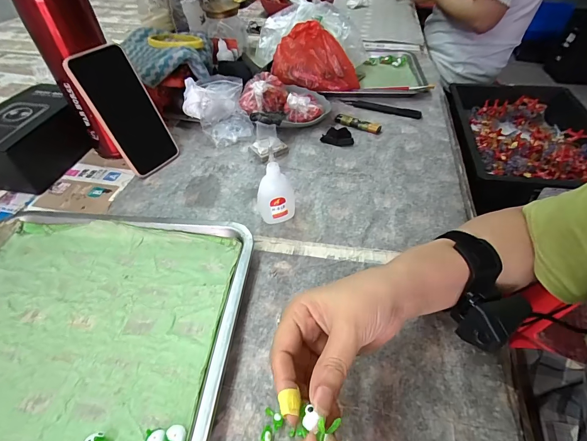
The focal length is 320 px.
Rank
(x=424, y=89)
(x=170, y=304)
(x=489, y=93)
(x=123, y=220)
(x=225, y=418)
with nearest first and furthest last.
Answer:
(x=225, y=418), (x=170, y=304), (x=123, y=220), (x=424, y=89), (x=489, y=93)

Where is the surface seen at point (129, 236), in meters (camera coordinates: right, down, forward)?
(-0.195, 0.019, 0.389)

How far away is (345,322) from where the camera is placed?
0.688 feet

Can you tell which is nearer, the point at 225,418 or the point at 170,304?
the point at 225,418

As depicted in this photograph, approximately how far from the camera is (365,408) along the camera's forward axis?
0.259 metres

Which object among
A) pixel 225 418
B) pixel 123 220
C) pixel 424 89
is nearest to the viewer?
pixel 225 418

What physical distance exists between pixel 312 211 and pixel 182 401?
9.72 inches

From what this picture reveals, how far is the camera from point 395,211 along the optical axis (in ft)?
1.331

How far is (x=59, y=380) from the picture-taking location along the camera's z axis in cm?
28.4

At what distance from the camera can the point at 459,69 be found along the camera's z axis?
3.306 ft

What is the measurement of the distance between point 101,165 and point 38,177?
7.8 cm

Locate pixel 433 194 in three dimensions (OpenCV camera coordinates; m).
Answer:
(0.188, -0.035, 0.423)

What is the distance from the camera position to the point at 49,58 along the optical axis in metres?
0.406

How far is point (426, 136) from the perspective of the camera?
516mm

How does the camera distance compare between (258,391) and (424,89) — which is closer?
(258,391)

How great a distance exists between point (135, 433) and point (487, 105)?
103.5 cm

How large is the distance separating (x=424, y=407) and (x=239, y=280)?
197mm

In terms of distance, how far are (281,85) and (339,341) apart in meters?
0.463

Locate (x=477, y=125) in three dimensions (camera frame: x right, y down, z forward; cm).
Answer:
(51.4, -26.4, 87.8)

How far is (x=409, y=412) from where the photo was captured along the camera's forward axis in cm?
25.6

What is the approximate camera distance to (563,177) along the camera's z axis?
661 mm

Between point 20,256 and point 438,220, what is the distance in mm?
493

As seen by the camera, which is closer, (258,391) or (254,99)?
(258,391)
